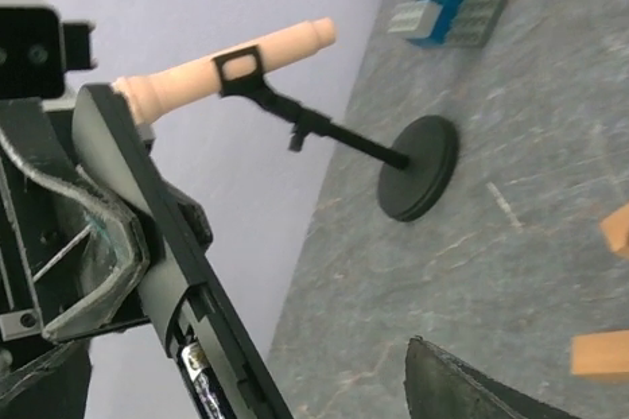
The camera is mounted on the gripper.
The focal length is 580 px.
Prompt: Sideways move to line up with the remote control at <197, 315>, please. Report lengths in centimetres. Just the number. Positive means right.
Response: -1.3

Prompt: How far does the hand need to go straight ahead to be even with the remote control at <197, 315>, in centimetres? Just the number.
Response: 1.2

